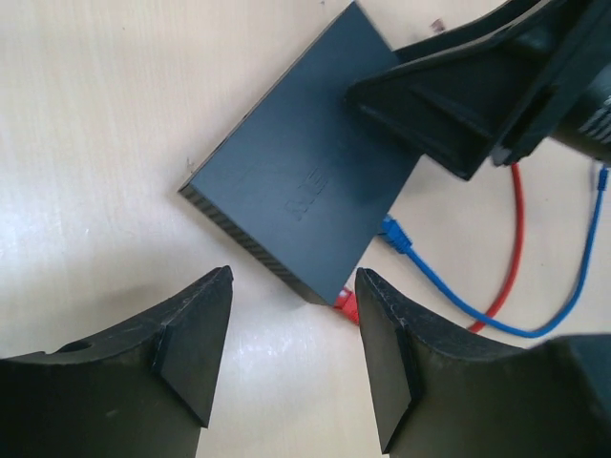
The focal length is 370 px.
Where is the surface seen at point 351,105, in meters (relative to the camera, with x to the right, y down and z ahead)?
(0.024, -0.071, 0.206)

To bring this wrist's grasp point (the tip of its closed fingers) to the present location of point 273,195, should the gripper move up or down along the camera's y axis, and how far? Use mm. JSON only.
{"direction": "up", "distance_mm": 36}

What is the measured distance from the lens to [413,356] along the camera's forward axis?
0.073 m

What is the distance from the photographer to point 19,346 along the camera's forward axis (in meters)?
0.153

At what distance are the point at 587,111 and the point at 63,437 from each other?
0.235m

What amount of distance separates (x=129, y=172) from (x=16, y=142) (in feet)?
0.146

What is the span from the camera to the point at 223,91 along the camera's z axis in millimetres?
206

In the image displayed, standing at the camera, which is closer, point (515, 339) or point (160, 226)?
point (160, 226)

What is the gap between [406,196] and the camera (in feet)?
0.898

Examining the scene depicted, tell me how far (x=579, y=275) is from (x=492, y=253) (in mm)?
158

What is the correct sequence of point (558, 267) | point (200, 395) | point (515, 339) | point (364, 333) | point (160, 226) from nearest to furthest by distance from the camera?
point (200, 395) < point (364, 333) < point (160, 226) < point (515, 339) < point (558, 267)

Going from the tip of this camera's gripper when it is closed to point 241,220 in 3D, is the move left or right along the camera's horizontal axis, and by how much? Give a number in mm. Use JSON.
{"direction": "left", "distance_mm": 27}

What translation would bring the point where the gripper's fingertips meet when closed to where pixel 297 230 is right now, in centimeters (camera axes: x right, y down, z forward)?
(0.0, -1.8, 4.8)

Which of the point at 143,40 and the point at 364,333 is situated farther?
the point at 143,40

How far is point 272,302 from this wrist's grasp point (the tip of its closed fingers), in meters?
0.069

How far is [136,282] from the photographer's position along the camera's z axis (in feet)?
0.580

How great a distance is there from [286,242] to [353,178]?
0.058 meters

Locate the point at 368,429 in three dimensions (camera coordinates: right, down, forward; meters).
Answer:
(0.040, 0.128, 0.242)

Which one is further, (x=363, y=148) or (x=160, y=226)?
(x=363, y=148)

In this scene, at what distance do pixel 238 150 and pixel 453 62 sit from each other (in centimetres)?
11.1

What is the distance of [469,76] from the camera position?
0.572ft

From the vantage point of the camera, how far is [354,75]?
223mm

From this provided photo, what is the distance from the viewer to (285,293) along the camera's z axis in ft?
0.715

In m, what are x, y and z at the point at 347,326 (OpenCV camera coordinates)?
(0.025, 0.059, 0.239)

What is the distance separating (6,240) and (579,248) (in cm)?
49.5

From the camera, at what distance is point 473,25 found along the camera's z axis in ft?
0.754

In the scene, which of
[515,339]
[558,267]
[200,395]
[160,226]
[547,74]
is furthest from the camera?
[558,267]
